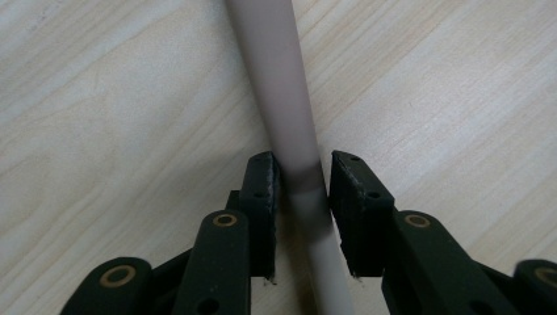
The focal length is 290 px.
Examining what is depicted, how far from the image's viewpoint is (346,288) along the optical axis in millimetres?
101

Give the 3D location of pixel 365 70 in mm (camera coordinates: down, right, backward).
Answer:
(-35, 34, -112)

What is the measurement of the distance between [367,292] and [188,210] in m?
0.082

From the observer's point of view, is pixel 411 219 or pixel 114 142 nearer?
pixel 411 219

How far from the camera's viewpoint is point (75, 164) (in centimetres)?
10.8

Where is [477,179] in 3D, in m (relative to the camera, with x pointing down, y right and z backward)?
(0.009, 0.085, -0.122)

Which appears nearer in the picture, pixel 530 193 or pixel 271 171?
pixel 271 171

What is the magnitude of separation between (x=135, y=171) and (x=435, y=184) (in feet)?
0.402

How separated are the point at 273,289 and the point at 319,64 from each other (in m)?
0.095

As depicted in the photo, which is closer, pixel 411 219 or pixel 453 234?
pixel 411 219

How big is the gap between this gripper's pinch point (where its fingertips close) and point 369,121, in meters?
0.035

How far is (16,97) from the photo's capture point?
4.08 inches

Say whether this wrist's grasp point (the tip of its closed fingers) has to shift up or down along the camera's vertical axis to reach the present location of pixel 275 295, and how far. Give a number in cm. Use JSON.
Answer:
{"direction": "down", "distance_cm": 5.2}

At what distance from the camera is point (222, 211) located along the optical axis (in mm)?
72

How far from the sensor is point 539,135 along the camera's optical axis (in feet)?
0.397

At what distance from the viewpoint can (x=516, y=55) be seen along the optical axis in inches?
4.57

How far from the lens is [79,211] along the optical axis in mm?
111

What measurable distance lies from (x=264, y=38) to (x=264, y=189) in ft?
0.136

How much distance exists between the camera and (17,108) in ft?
0.341

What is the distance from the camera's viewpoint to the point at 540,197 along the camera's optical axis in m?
0.125

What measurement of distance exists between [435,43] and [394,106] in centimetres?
3.0

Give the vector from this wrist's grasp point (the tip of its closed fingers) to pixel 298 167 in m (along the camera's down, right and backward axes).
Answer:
(-0.004, -0.003, 0.025)

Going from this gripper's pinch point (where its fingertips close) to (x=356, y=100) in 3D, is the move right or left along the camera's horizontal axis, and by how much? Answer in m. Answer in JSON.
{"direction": "right", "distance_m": 0.021}

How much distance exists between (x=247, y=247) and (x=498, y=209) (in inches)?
4.77

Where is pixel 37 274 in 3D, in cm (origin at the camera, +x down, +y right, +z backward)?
(4.7, -9.6, -11.3)
